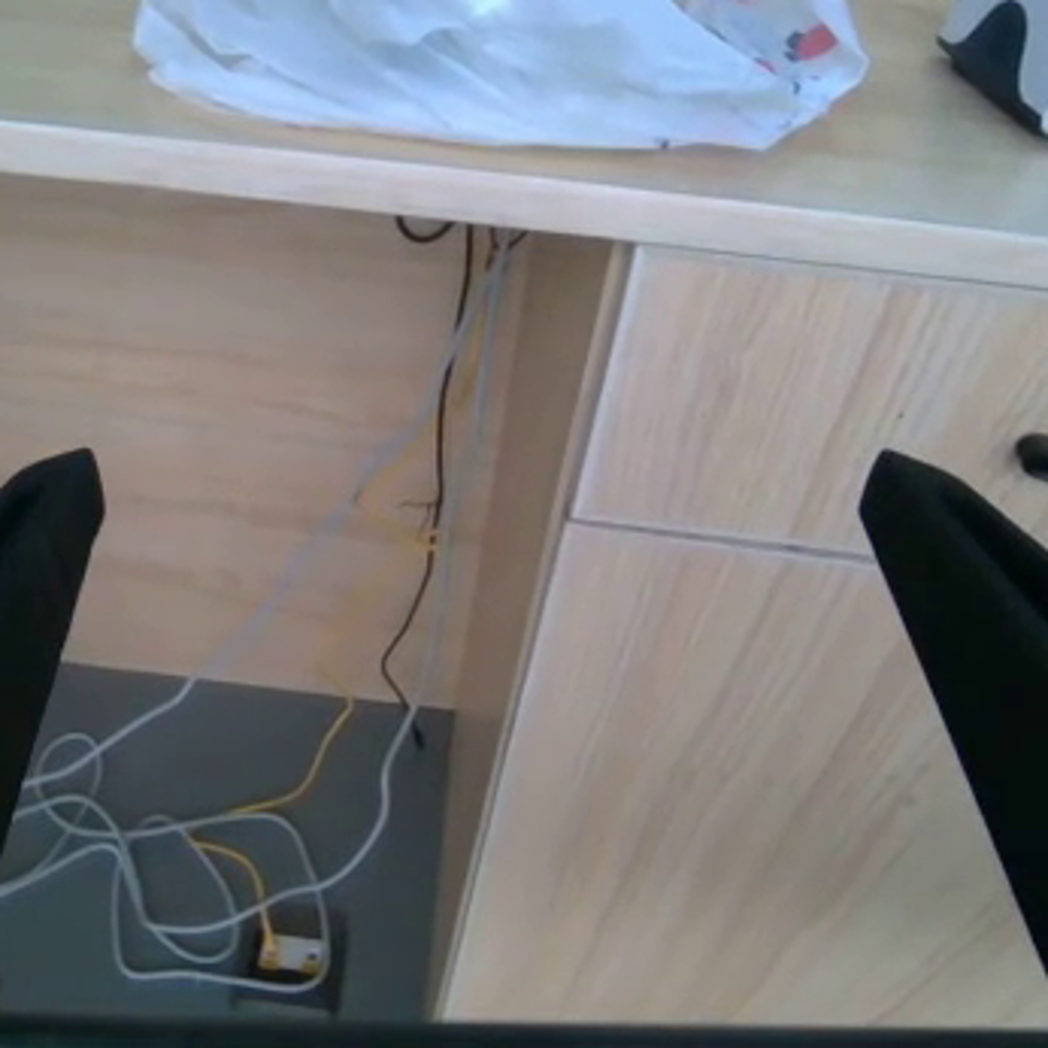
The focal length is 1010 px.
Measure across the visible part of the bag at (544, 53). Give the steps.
Real size ~ 26.1 cm
Endpoints: (140, 53), (861, 53)
Size in the image = 861 - 140 = 721 px
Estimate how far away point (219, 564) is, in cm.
115.2
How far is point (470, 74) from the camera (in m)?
0.30
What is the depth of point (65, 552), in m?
0.12
